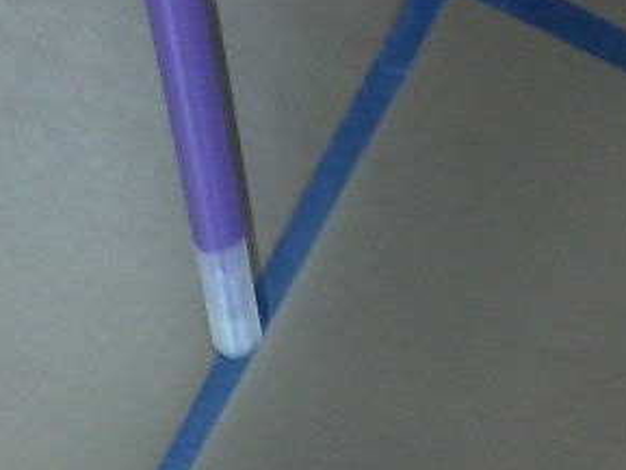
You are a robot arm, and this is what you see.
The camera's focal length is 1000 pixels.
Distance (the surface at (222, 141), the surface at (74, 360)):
10 cm
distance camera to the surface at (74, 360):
32 cm
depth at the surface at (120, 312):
31 cm
